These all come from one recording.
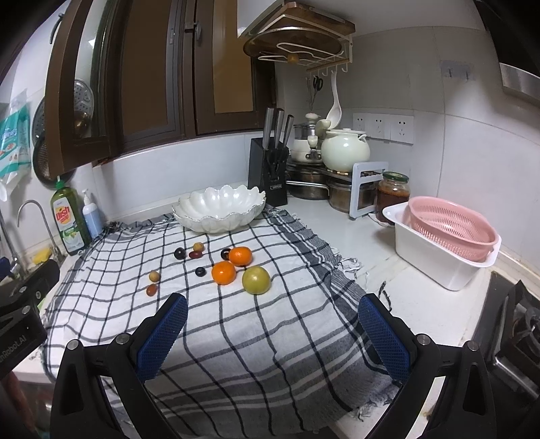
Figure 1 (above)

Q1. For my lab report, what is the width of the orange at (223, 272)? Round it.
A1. Approximately 0.05 metres.

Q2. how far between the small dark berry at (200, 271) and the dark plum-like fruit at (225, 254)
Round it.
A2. ~0.07 metres

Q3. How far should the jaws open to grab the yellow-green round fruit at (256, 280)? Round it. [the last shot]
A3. I'd estimate 0.05 metres.

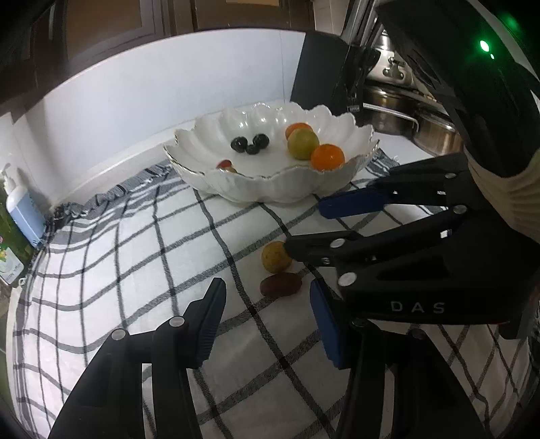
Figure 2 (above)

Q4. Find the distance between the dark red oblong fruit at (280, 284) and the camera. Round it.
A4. Around 0.15 metres.

